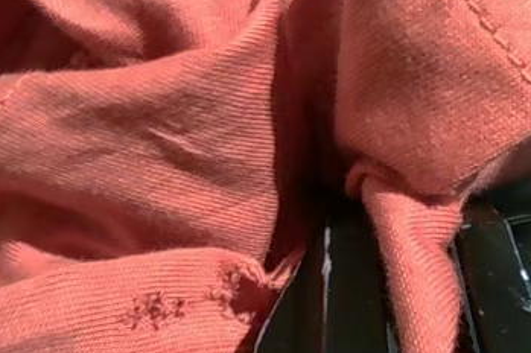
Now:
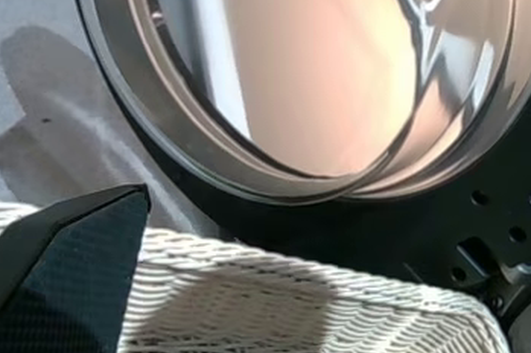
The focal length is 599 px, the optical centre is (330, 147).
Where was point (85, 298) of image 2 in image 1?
on the gripper
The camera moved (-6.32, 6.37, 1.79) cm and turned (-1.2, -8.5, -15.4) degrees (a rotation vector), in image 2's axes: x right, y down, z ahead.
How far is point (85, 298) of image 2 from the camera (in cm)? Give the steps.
Same point in image 1: it moves with the camera, so can't triangulate
Depth ≈ 8.7 cm
